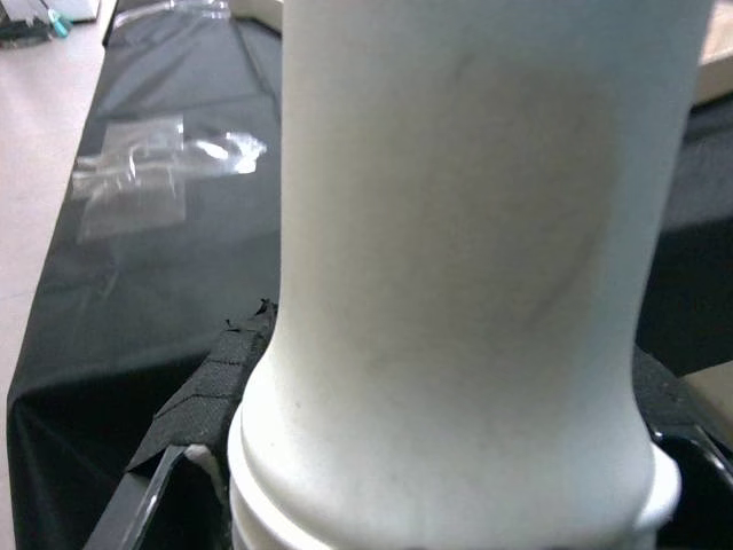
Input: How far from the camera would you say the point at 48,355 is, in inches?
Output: It's about 7.6 inches away.
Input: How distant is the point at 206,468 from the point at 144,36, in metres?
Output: Looks like 0.634 metres.
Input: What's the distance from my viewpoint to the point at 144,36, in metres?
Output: Approximately 0.553 metres.
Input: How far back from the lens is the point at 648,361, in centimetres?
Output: It's roughly 7.3 centimetres from the lens.
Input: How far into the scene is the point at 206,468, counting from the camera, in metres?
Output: Around 0.062 metres.
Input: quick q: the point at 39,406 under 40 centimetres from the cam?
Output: yes
